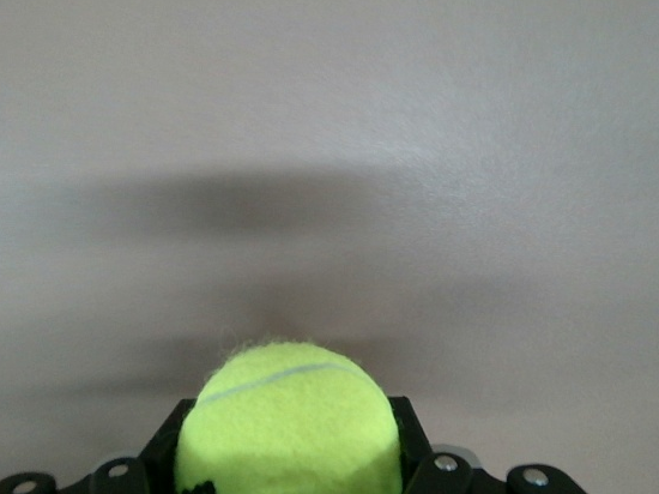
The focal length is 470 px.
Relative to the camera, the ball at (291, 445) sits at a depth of 113 mm.
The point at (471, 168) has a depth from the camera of 216 mm.
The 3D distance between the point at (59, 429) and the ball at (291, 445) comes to 186 mm.
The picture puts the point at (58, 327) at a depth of 229 mm.
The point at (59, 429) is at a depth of 236 mm.
